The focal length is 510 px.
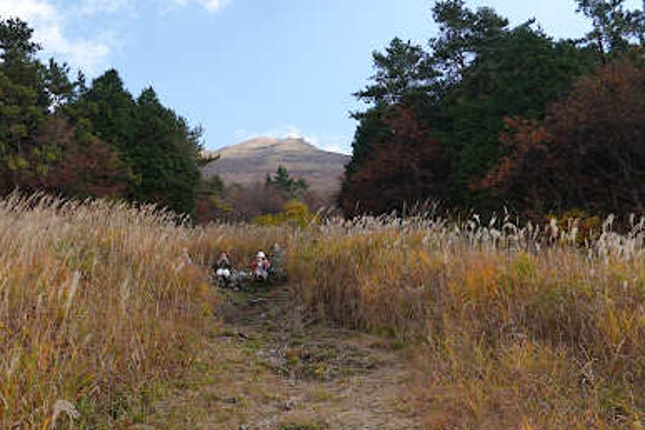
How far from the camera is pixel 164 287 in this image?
17.9 ft

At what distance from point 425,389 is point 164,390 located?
74.1 inches

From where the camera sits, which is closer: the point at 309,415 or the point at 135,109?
the point at 309,415

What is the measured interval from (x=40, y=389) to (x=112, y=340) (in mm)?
1138

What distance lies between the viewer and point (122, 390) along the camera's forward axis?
3462 millimetres

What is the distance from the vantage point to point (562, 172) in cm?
1674

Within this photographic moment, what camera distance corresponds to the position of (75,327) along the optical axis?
3.37m

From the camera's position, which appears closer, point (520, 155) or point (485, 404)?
point (485, 404)

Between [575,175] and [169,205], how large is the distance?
2014 centimetres

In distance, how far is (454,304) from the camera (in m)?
4.94

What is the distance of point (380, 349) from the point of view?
5248 mm

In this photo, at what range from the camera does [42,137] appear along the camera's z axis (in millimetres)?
21169

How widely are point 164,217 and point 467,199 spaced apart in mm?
14316

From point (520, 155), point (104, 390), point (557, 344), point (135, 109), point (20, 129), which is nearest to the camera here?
point (104, 390)

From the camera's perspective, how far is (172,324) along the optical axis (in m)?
4.56

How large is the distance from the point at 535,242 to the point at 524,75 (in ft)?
49.3

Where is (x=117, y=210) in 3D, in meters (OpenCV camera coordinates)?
(-3.20, -0.07, 7.56)

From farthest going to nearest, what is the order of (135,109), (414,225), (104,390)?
(135,109) > (414,225) > (104,390)

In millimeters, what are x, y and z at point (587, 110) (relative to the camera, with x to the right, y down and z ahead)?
(7293, -2974, 14893)

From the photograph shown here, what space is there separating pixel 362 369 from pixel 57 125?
70.1ft

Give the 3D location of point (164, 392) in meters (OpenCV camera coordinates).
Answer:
(-1.17, 1.28, 3.70)

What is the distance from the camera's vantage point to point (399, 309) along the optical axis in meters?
5.53

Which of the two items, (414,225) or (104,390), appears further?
(414,225)
